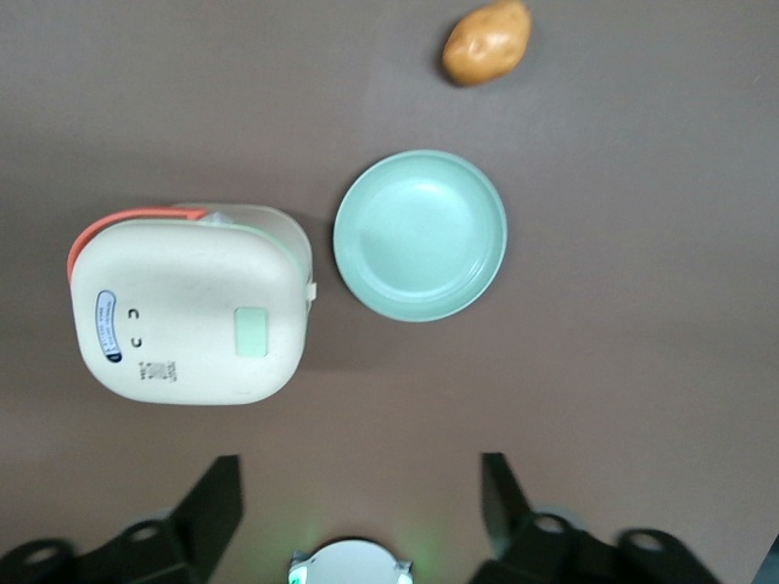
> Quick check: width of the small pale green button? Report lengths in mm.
25 millimetres
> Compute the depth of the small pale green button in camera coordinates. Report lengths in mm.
I'd say 387 millimetres.
